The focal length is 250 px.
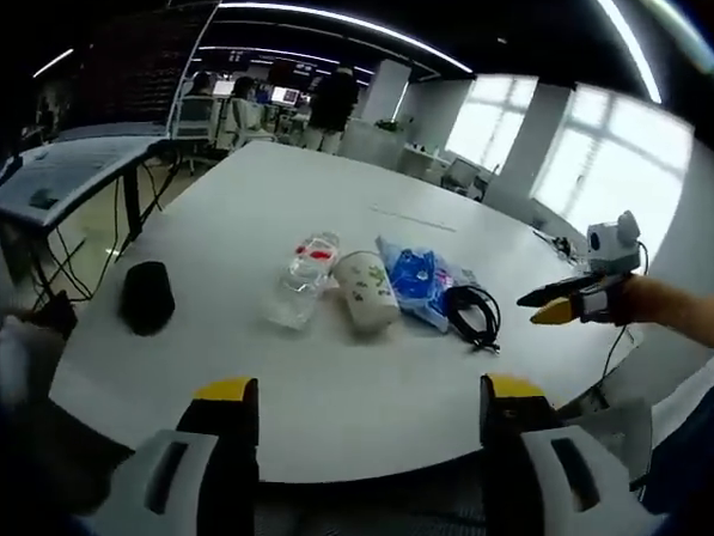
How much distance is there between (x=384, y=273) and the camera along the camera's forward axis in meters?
0.304

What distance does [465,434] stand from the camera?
20.6cm

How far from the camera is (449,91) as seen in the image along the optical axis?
421.4 cm

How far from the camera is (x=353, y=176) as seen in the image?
33.92 inches

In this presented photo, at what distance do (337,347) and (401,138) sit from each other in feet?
5.841

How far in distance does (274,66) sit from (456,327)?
11.912ft

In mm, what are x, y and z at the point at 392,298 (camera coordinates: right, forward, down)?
(40, 279, 34)

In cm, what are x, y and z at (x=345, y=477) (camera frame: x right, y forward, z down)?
(-1.2, 15.1, 16.8)

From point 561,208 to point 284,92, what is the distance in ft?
12.213

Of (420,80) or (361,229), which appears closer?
(361,229)

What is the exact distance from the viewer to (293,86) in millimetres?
2686

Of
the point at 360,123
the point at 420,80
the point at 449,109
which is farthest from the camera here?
the point at 420,80

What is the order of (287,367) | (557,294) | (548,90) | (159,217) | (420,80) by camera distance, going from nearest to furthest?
(287,367) → (557,294) → (159,217) → (548,90) → (420,80)

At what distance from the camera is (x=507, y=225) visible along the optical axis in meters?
1.153

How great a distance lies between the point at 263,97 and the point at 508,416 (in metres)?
3.893

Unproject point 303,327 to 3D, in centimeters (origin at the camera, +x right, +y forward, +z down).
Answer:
(-6.1, 27.4, 6.6)

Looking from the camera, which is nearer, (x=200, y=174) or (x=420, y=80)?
(x=200, y=174)

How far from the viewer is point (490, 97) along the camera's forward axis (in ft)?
10.160

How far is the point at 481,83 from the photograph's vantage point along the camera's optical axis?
3.302 metres

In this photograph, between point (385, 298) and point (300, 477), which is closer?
point (300, 477)

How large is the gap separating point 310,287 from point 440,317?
0.179 metres

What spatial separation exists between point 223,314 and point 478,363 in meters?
0.329

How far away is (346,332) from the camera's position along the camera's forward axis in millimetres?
287
